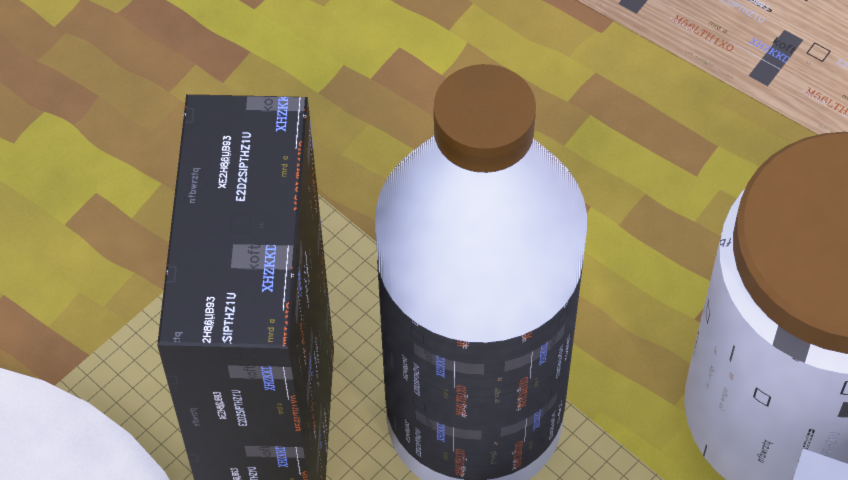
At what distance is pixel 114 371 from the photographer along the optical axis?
76.1 centimetres

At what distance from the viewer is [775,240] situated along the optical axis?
0.631 meters

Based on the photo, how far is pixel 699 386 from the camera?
28.03 inches

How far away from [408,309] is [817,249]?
13.4cm

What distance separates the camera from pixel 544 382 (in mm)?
669

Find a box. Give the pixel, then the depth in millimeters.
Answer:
(248, 293), 579 millimeters

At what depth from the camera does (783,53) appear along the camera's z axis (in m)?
1.922

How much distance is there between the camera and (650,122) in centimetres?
82.0

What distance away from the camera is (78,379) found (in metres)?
0.760

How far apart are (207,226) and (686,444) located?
241mm

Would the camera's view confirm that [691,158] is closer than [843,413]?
No

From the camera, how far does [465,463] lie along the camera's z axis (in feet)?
2.322

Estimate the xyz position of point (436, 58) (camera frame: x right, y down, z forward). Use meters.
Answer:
(0.005, -0.078, 0.838)

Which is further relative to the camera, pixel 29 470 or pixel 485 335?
pixel 29 470

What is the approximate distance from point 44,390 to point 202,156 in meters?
0.177

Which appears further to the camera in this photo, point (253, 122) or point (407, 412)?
point (407, 412)

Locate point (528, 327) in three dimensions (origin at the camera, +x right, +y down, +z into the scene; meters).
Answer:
(0.034, 0.028, 0.625)

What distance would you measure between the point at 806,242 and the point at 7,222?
33.9 cm
